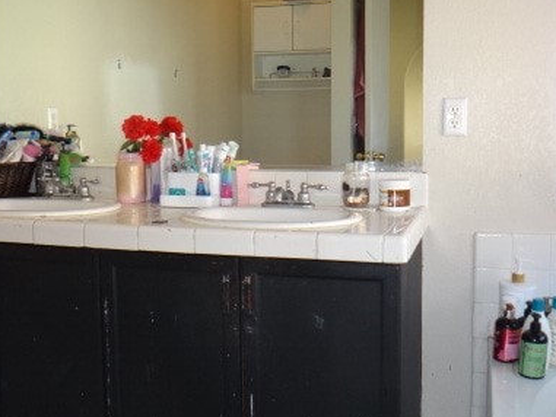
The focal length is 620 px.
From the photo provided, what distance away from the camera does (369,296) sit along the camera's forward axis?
4.68 ft

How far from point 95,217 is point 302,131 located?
0.71 metres

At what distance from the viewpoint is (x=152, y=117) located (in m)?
2.25

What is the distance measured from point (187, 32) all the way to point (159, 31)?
15 centimetres

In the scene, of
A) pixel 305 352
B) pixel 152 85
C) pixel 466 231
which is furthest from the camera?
pixel 152 85

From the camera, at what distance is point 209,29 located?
216cm

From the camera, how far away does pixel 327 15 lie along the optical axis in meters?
1.99

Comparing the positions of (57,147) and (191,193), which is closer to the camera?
(191,193)

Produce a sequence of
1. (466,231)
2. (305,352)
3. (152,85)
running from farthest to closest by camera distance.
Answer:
(152,85)
(466,231)
(305,352)

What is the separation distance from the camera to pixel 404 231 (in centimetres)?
145

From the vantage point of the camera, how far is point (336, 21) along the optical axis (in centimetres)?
199

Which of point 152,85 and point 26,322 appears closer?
point 26,322

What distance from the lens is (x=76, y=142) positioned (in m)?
2.31

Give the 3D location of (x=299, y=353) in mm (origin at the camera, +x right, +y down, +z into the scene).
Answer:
(54, 347, 1495)

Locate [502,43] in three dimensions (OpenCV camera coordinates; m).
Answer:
(0.66, -0.48, 1.77)

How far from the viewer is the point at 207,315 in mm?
1553

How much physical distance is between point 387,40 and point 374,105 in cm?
21

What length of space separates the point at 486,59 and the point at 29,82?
5.35 feet

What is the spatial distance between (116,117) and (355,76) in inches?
35.3

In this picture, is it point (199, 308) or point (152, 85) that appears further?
point (152, 85)

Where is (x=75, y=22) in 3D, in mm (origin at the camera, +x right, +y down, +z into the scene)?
(-749, -690, 2327)

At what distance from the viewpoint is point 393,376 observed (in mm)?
1421

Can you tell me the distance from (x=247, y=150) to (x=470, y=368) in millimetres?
996
